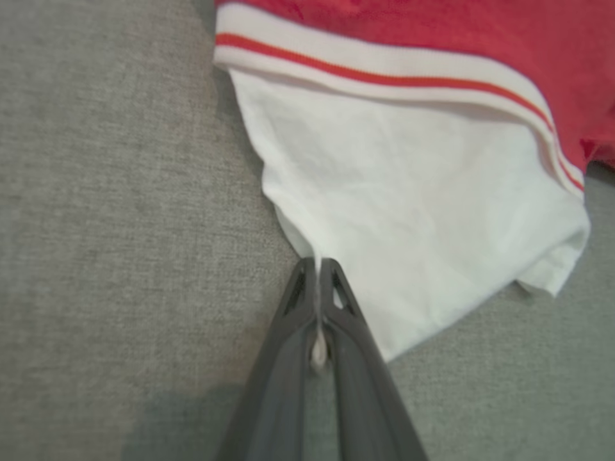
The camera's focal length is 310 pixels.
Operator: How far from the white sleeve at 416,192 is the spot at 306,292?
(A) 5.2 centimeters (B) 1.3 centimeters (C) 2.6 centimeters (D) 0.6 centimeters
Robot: (A) 5.2 centimeters
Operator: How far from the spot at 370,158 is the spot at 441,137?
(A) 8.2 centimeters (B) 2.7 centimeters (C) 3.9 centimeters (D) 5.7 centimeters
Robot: (B) 2.7 centimeters
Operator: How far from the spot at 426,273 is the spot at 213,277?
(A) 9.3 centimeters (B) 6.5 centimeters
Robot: (B) 6.5 centimeters
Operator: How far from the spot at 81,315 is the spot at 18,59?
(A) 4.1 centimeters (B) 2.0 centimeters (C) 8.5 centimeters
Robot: (C) 8.5 centimeters
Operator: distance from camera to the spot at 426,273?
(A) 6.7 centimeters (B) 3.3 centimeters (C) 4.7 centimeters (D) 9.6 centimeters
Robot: (D) 9.6 centimeters
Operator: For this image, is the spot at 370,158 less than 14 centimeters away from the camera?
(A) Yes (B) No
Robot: (A) Yes
